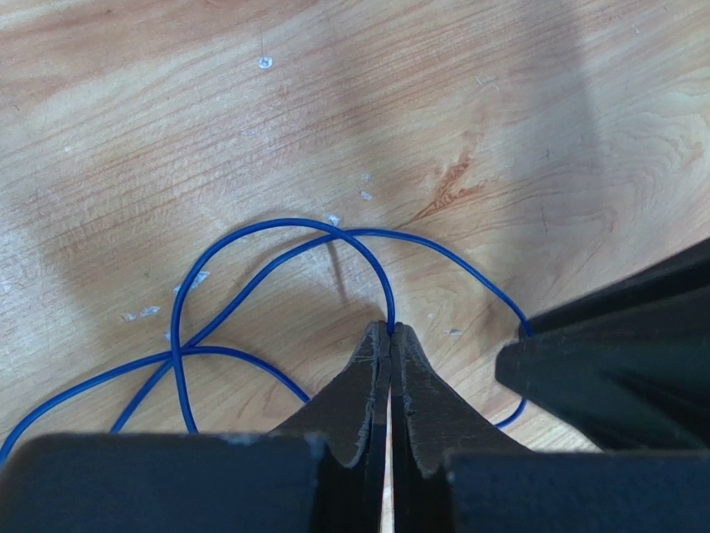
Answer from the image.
Operator: Tell me the distance between the spot at pixel 497,46 and the spot at pixel 262,191. In centimetres, please. No need to be exact.
Robot: About 8 cm.
Operator: Need to know the nearer one: the spot at pixel 497,46 or the spot at pixel 139,257.
Robot: The spot at pixel 139,257.
Operator: is the spot at pixel 262,191 closer than 24 cm to the camera
Robot: Yep.
Operator: Would you say the spot at pixel 499,405 is behind the spot at pixel 177,216, depth-wise, from the camera's view?
Robot: Yep.
Operator: Estimate the distance from the camera to the spot at pixel 56,219. In centimetres, please. No need to be exact.
Robot: About 12 cm.
Operator: What's the range from the camera to the spot at pixel 233,50, in centimetres? No need to be exact.
Robot: About 12 cm.
